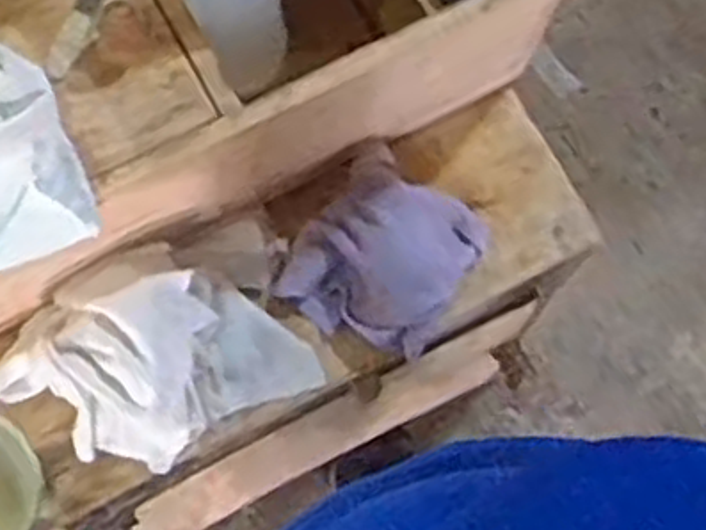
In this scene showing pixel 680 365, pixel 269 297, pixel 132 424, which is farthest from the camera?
pixel 680 365

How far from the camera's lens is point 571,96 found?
1.573 m

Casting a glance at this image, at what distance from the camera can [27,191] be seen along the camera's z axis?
2.242ft

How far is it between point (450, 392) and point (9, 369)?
0.568 m

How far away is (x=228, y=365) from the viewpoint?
0.854 m

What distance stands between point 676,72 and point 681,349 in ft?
1.253

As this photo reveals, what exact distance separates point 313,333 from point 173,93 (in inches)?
9.32

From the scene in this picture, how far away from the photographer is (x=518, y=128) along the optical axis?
0.939m

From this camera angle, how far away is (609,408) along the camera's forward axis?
145.6 centimetres

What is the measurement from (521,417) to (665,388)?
192mm

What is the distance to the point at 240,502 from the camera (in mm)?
1219

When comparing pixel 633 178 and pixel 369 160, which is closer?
pixel 369 160

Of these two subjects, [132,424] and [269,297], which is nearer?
[132,424]

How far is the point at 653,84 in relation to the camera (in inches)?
61.24

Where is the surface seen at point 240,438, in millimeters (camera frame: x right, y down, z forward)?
(-88, 136, 880)

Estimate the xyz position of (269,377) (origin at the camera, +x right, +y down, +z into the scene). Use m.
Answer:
(-0.064, 0.087, 0.861)

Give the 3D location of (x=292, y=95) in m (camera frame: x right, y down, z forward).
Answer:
(-0.039, -0.111, 0.724)

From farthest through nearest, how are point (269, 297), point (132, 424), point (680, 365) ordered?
point (680, 365)
point (269, 297)
point (132, 424)

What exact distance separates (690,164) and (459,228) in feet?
2.453

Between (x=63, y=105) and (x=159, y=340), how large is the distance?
0.178 metres

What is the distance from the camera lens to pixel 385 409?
1.266 meters

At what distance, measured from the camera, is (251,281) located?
2.902ft
